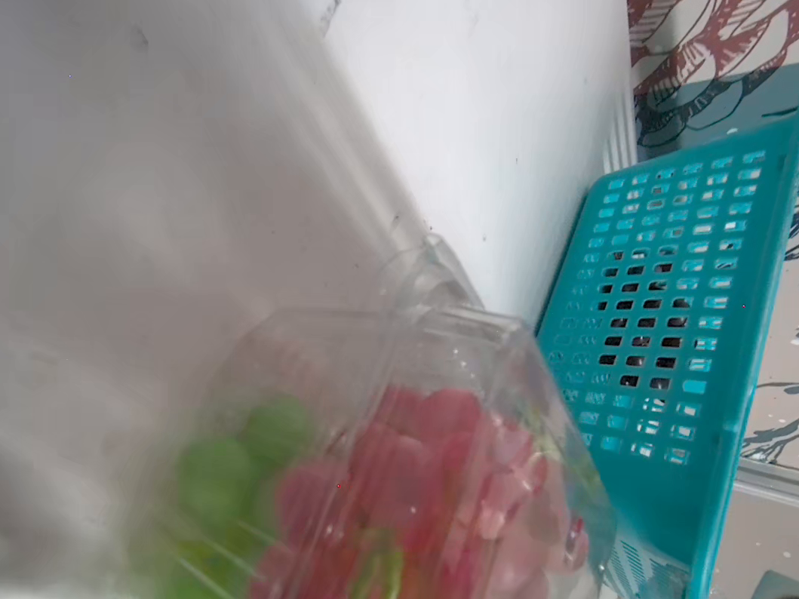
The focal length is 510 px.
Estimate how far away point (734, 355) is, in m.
0.217
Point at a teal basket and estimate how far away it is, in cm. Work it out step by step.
Position in the image: (656, 318)
Endpoints: (541, 321), (757, 369)
Size in the image = √((757 − 541)² + (369 − 321)²) = 221 px
Actual size ≈ 10.9 cm
Depth = focal length × actual size / size in the image = 510 × 10.9 / 221 = 25.2 cm
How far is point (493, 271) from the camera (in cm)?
25.0
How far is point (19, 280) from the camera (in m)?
0.094
